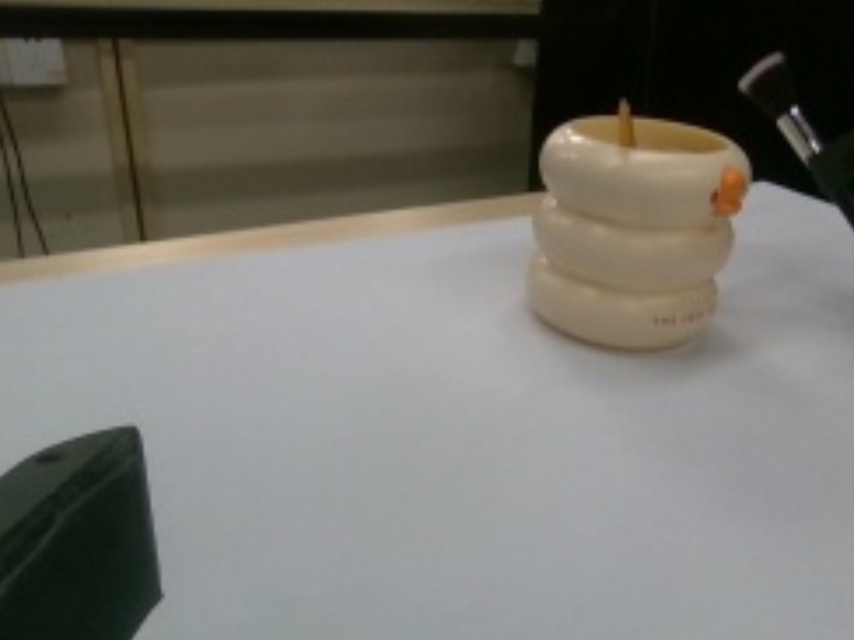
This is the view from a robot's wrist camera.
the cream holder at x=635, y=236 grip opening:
9.7 centimetres
